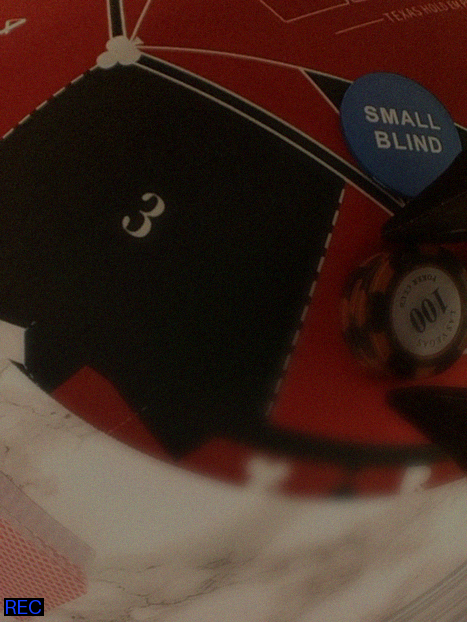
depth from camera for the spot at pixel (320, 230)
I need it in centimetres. I'd say 9.5 centimetres.
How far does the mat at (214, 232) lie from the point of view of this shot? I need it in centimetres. The mat at (214, 232) sits about 9.4 centimetres away.
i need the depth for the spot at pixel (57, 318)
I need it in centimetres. Approximately 9.4 centimetres.
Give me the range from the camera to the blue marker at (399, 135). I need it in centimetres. The camera is 9.0 centimetres from the blue marker at (399, 135).
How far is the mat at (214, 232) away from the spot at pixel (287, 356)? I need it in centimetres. It's about 4.2 centimetres.
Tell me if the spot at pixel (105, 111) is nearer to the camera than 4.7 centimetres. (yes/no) No.
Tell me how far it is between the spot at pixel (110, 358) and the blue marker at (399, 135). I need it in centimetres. Approximately 11.7 centimetres.
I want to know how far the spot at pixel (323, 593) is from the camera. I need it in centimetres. Maybe 11.1 centimetres.
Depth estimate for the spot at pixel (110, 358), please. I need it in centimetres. 9.6 centimetres.
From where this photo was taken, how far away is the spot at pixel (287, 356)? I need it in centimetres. 9.8 centimetres from the camera.
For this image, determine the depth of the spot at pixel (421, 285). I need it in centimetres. I'd estimate 8.2 centimetres.
